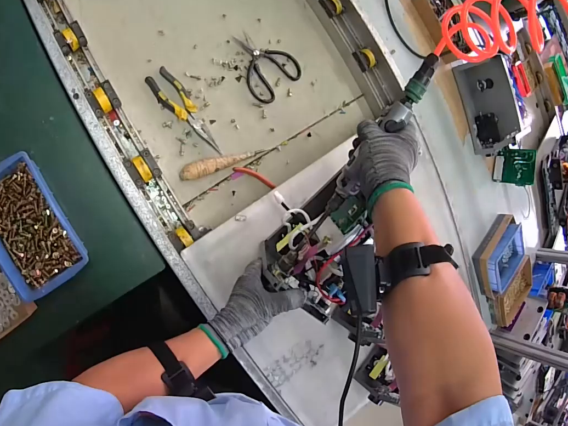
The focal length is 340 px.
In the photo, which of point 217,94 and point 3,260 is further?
point 217,94

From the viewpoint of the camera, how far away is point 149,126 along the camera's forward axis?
568mm

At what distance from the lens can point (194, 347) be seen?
38.6 centimetres

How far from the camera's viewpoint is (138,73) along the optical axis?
0.55 meters

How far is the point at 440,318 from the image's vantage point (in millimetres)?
266

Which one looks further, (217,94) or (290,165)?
(290,165)

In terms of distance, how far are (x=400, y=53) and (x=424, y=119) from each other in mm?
166

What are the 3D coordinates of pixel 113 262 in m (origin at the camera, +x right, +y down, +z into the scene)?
(-0.266, 0.082, 0.480)

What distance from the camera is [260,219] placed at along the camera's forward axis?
0.59 metres

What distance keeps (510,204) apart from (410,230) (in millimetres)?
900

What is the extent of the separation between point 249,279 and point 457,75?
31.00 inches

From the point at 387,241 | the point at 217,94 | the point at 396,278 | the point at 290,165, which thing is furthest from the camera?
the point at 290,165

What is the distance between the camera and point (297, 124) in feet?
2.28

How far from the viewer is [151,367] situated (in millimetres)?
342

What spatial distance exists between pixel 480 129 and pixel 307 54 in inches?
21.40

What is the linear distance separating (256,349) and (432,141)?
0.61 meters

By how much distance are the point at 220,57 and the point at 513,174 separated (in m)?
0.89

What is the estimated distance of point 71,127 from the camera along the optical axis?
44.2cm

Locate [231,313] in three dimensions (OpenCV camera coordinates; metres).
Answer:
(-0.067, 0.135, 0.432)

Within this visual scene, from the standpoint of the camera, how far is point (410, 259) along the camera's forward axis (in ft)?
1.01

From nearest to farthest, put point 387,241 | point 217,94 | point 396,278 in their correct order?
point 396,278, point 387,241, point 217,94

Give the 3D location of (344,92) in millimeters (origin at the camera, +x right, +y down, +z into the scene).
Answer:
(148, -276, 740)

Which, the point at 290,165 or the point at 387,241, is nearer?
the point at 387,241
